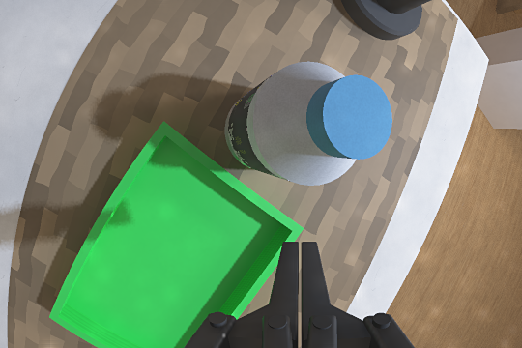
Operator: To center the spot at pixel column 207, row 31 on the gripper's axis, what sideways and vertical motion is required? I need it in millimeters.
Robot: left by 66 millimeters, up by 115 millimeters
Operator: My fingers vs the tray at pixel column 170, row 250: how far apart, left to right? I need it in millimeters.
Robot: left by 91 millimeters
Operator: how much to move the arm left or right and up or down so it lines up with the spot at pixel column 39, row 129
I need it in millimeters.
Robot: left by 180 millimeters, up by 57 millimeters
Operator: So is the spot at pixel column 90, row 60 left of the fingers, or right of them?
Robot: left
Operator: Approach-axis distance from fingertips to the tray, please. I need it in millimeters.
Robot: approx. 62 millimeters
